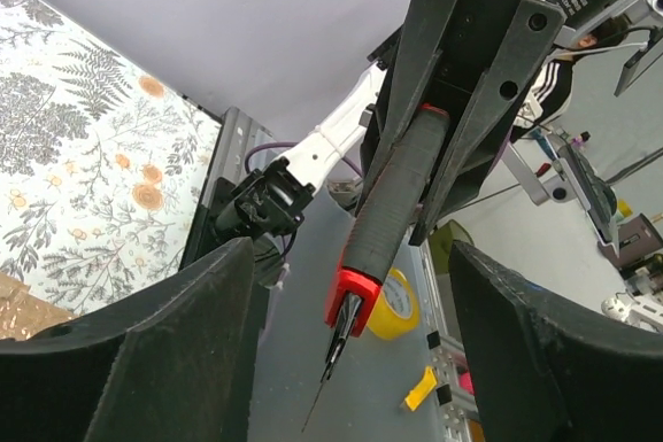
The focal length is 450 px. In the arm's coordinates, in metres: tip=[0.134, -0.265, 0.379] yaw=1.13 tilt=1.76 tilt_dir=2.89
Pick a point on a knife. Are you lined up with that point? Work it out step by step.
Knife: pixel (394, 200)
Spot straight below the gripper: (351, 248)
Error right in the picture ≈ 0.003 m
Error up in the picture ≈ 0.014 m
Picture right, in the arm's axes = (cos(yaw), sin(yaw)) = (cos(1.13), sin(1.13)) = (0.427, 0.904)
Picture up, in the arm's axes = (-sin(yaw), cos(yaw)) = (-0.904, 0.427)
Move = error right * picture right + error up * picture up = 0.003 * (0.427, 0.904) + 0.014 * (-0.904, 0.427) = (-0.011, 0.009) m
Target = tip + move = (0.134, -0.265) + (-0.011, 0.009) = (0.123, -0.256) m
Length of the move = sqrt((-0.011)^2 + 0.009^2) = 0.014 m
Lined up (within 0.02 m)? 0.014 < 0.02, so yes
